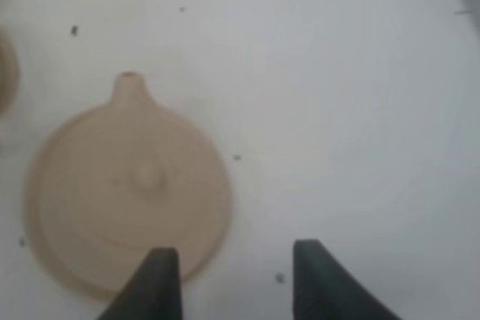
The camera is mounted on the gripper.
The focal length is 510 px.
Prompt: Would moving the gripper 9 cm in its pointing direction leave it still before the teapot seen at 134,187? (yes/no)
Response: yes

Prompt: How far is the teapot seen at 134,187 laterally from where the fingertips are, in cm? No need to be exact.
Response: About 4 cm left, I think.

